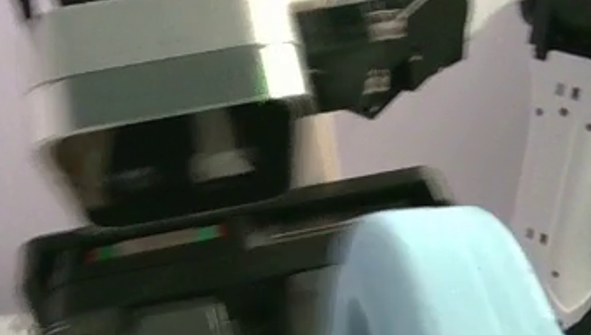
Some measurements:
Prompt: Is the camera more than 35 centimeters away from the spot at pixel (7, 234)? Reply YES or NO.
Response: YES.

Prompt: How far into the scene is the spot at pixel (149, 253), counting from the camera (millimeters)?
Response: That's 164 millimeters.

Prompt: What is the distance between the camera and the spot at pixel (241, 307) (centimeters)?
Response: 16.0 centimeters from the camera.

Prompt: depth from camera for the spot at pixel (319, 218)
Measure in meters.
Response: Roughly 0.173 meters from the viewpoint.

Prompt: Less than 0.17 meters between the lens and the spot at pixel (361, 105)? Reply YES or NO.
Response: NO.

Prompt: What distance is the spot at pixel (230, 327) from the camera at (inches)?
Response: The depth is 6.3 inches.

